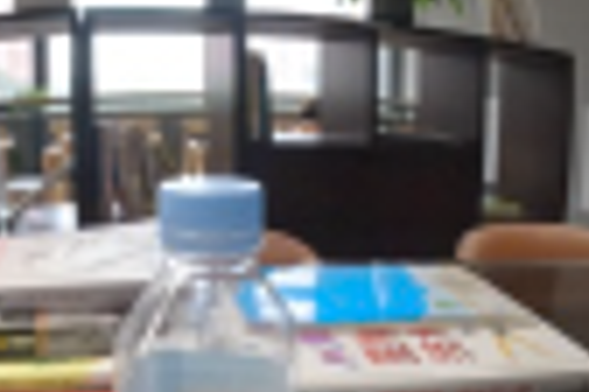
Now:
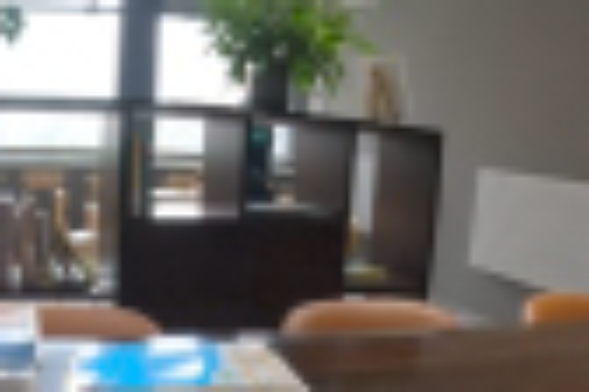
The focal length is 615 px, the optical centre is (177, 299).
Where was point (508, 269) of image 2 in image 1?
out of view
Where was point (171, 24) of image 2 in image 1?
out of view
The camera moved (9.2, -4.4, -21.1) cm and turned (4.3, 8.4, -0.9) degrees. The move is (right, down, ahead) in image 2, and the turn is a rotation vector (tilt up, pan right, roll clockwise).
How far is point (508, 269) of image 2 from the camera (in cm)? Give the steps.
In image 1: out of view, so can't triangulate
Depth by eye: about 363.9 cm
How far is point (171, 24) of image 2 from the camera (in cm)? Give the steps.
In image 1: out of view, so can't triangulate
Depth by eye: about 587.1 cm
